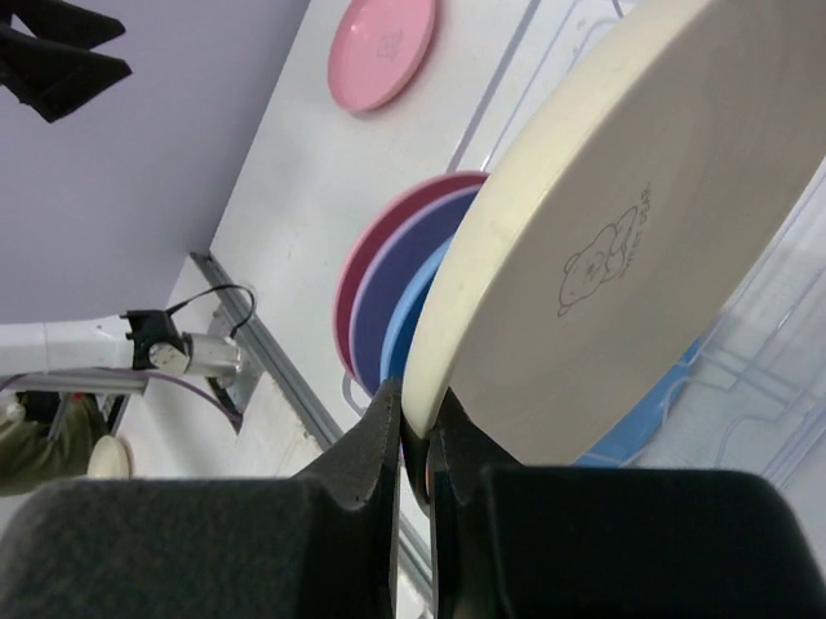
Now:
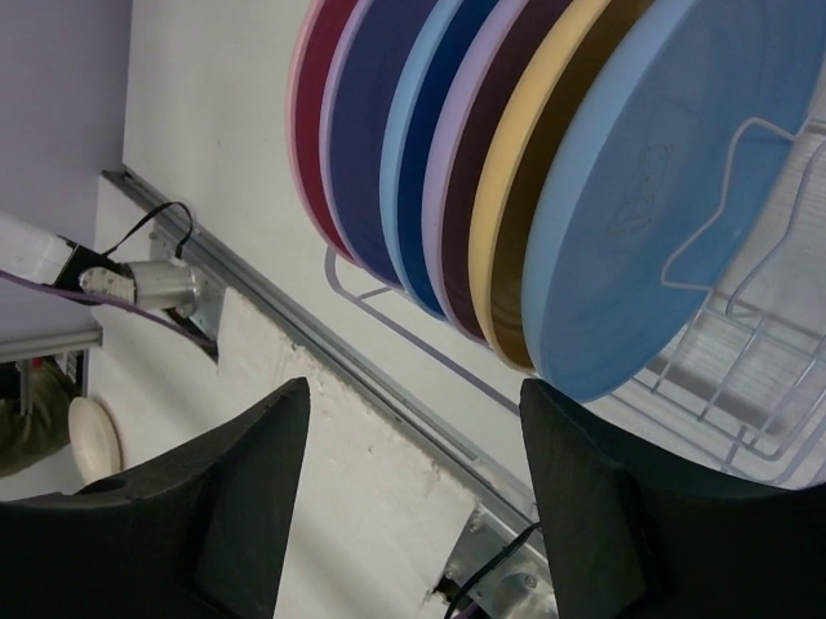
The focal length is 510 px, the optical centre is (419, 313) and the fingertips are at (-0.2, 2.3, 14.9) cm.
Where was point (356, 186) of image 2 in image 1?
[370, 345]
